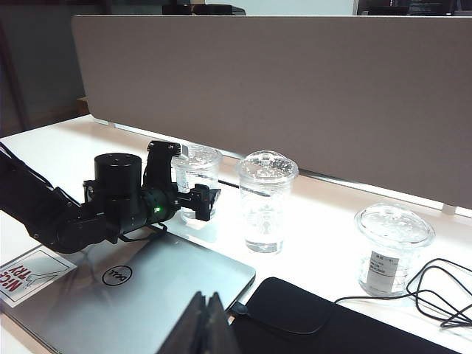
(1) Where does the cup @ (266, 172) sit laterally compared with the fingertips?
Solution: 4cm to the right.
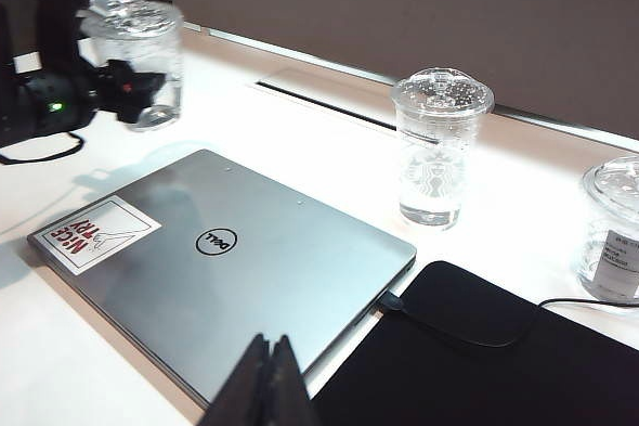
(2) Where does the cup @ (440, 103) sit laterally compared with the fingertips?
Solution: 11cm to the right.
